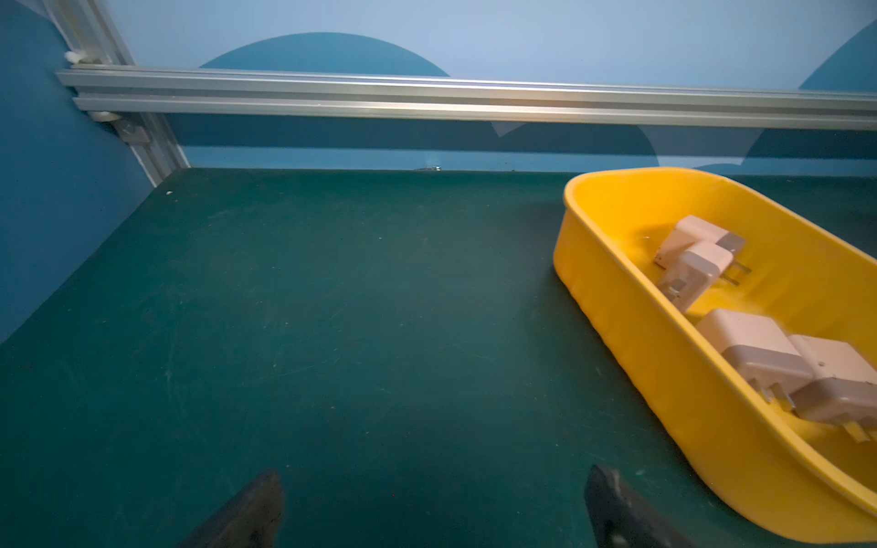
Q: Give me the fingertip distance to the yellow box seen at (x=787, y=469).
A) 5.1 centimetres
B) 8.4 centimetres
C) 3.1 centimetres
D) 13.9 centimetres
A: D
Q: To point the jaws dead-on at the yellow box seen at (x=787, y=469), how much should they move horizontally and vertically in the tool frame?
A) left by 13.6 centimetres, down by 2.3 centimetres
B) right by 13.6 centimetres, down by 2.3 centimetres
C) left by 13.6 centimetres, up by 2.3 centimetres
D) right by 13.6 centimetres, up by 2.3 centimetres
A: B
